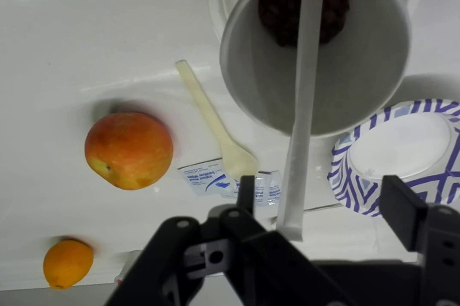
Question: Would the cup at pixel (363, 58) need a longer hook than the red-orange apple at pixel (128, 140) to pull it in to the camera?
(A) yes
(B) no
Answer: (B) no

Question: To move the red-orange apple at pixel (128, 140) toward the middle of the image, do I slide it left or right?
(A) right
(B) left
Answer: (A) right

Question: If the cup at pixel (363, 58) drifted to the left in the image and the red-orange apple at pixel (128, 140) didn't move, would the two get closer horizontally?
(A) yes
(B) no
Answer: (A) yes

